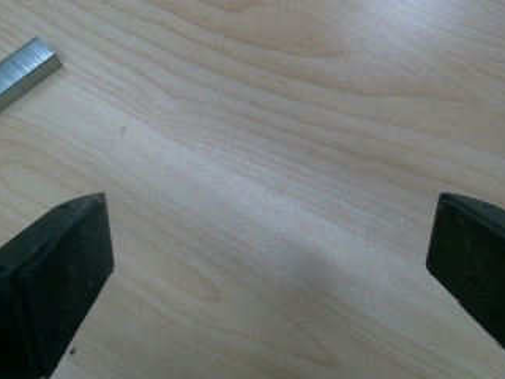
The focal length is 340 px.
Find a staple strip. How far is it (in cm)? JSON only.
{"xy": [11, 75], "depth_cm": 14.1}
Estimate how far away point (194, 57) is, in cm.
15.9
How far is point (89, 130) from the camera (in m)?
0.145
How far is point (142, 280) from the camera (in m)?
0.130
